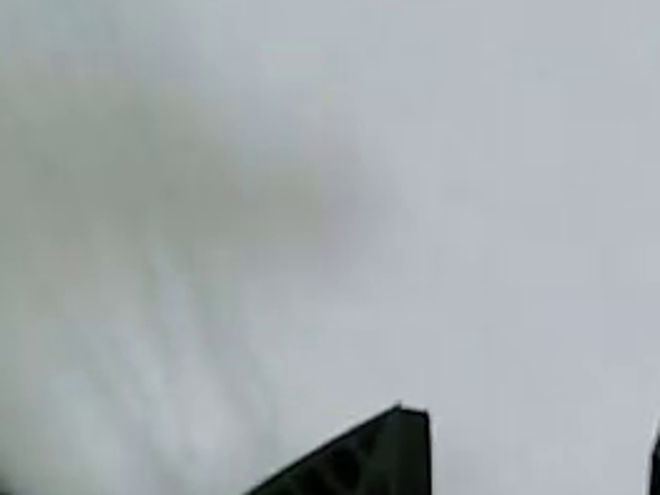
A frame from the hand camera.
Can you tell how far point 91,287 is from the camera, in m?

0.175 m

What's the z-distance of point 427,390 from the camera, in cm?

17.3 cm

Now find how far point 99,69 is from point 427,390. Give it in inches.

2.6 in

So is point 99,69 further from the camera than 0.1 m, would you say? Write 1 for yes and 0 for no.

1

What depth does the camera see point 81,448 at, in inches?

7.2 in

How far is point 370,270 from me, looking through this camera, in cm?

16.8 cm

